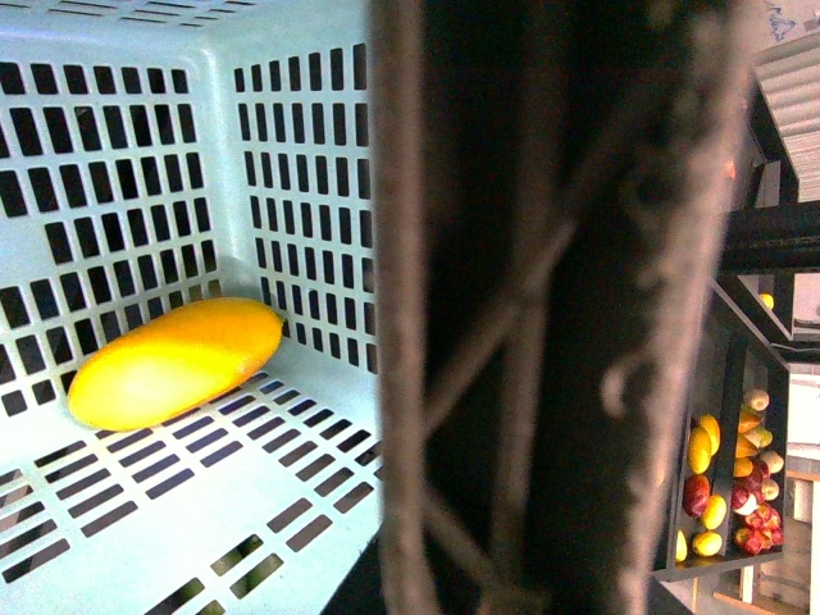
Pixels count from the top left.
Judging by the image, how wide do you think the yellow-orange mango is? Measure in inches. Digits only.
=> 2.1
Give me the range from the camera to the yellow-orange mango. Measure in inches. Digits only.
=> 10.6
